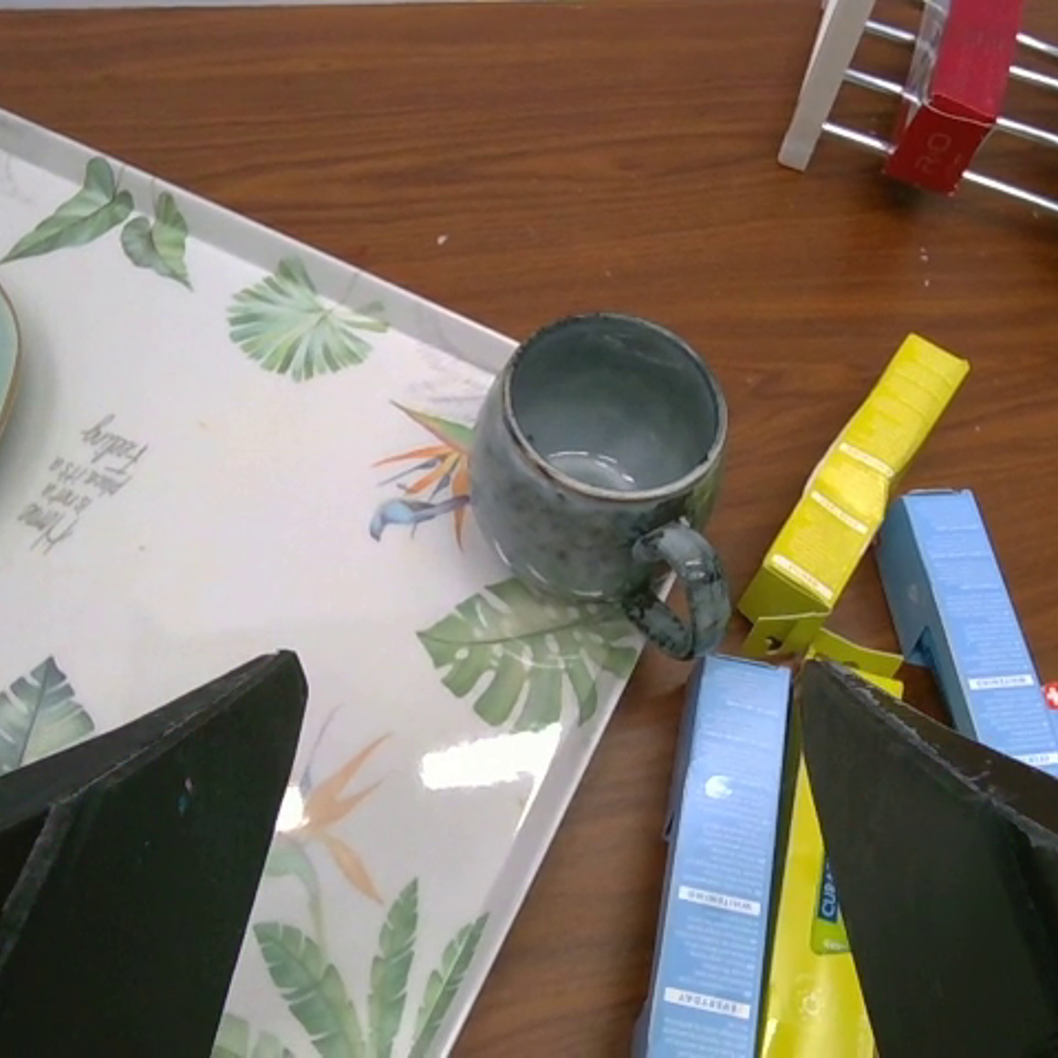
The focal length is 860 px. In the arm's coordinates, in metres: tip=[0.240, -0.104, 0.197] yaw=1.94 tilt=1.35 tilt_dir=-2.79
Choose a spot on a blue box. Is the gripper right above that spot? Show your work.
Blue box: pixel (702, 1012)
Spot straight below the gripper: (514, 851)
Offset right in the picture ≈ 0.059 m
Offset up in the picture ≈ -0.051 m
Picture right, in the arm's axes = (cos(yaw), sin(yaw)) = (cos(1.94), sin(1.94)) = (-0.361, 0.933)
Picture up, in the arm's axes = (-sin(yaw), cos(yaw)) = (-0.933, -0.361)
Move = offset right × picture right + offset up × picture up = 0.059 × (-0.361, 0.933) + (-0.051) × (-0.933, -0.361) = (0.026, 0.073) m
Target = tip + move = (0.240, -0.104) + (0.026, 0.073) = (0.266, -0.031) m
Length of the move = √(0.026² + 0.073²) = 0.077 m
Lined up (within 0.02 m)? 0.077 ≥ 0.02, so no
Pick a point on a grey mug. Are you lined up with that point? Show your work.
Grey mug: pixel (605, 417)
Spot straight below the gripper: (514, 851)
Offset right in the picture ≈ 0.029 m
Offset up in the picture ≈ 0.167 m
Picture right, in the arm's axes = (cos(yaw), sin(yaw)) = (cos(1.94), sin(1.94)) = (-0.361, 0.933)
Picture up, in the arm's axes = (-sin(yaw), cos(yaw)) = (-0.933, -0.361)
Move = offset right × picture right + offset up × picture up = 0.029 × (-0.361, 0.933) + 0.167 × (-0.933, -0.361) = (-0.166, -0.033) m
Target = tip + move = (0.240, -0.104) + (-0.166, -0.033) = (0.074, -0.137) m
Length of the move = √((-0.166)² + (-0.033)²) = 0.169 m
Lined up (within 0.02 m)? 0.169 ≥ 0.02, so no
